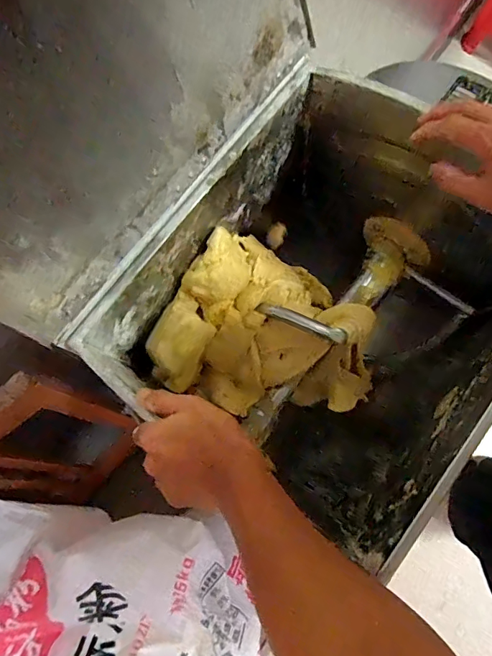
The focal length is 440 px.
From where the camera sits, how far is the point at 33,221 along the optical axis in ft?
1.321

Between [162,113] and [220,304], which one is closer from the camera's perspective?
[162,113]

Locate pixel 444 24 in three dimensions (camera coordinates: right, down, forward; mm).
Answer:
(821, -1246, 1792)

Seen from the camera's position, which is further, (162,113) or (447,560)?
(447,560)

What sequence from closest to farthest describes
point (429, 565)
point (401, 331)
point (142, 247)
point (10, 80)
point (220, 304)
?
1. point (10, 80)
2. point (142, 247)
3. point (220, 304)
4. point (429, 565)
5. point (401, 331)

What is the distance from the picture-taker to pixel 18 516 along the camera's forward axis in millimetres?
630

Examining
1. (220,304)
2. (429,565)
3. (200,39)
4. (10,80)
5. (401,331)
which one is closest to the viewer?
(10,80)

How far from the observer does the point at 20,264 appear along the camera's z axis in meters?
0.412

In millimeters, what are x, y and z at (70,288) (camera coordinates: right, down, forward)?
(-178, -39, 461)

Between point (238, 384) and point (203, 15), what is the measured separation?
1.471 ft

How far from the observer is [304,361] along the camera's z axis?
64.1 cm

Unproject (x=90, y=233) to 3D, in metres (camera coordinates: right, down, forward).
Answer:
(-0.153, -0.093, 0.448)

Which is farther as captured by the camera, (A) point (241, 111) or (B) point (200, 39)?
(A) point (241, 111)

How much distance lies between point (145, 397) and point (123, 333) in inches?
6.34

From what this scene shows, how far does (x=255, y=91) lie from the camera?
0.516 metres

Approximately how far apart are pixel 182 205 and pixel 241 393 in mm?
290

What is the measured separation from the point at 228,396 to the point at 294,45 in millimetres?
462

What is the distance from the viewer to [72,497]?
717 mm

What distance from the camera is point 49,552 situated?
2.029ft

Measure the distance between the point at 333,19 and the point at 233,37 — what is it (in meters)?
1.697

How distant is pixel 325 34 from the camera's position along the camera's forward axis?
1.871m

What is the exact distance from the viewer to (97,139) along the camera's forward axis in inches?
16.20

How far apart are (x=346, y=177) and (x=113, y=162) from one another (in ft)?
1.710
